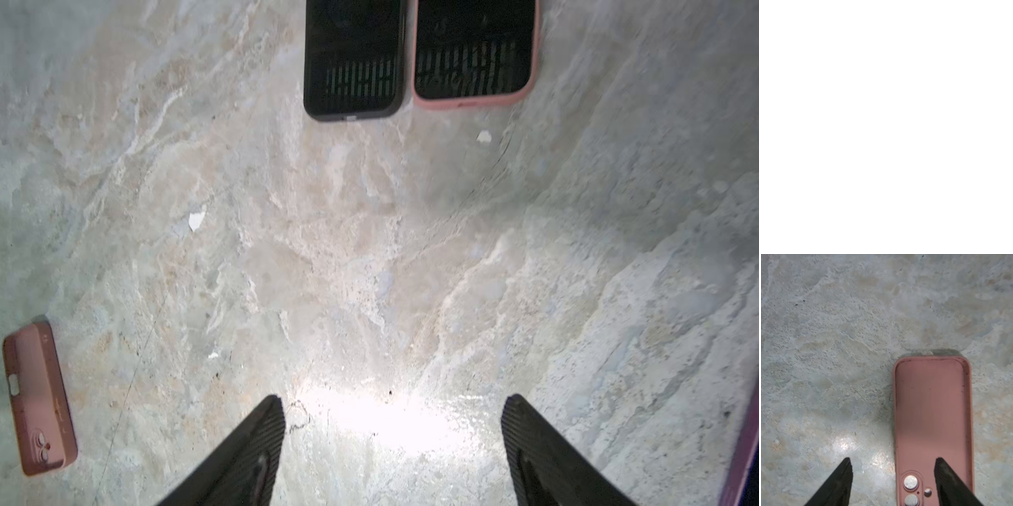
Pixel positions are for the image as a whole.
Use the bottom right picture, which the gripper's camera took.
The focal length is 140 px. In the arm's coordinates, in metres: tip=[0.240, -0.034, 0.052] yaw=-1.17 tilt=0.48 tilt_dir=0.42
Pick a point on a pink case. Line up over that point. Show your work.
Pink case: pixel (931, 407)
Where the gripper would land: (891, 438)
Offset right in the picture ≈ 0.040 m
Offset up in the picture ≈ 0.030 m
Picture right, in the arm's axes = (cos(yaw), sin(yaw)) = (cos(-1.17), sin(-1.17)) = (0.390, -0.921)
Picture up, in the arm's axes = (-sin(yaw), cos(yaw)) = (0.921, 0.390)
Move = offset right · picture right + offset up · picture up = 0.040 · (0.390, -0.921) + 0.030 · (0.921, 0.390) = (0.043, -0.025) m
New position = tip + move = (0.240, -0.034) + (0.043, -0.025) = (0.283, -0.059) m
Length of the move = √(0.043² + (-0.025)²) = 0.050 m
Lined up already (within 0.02 m)? 0.050 ≥ 0.02, so no
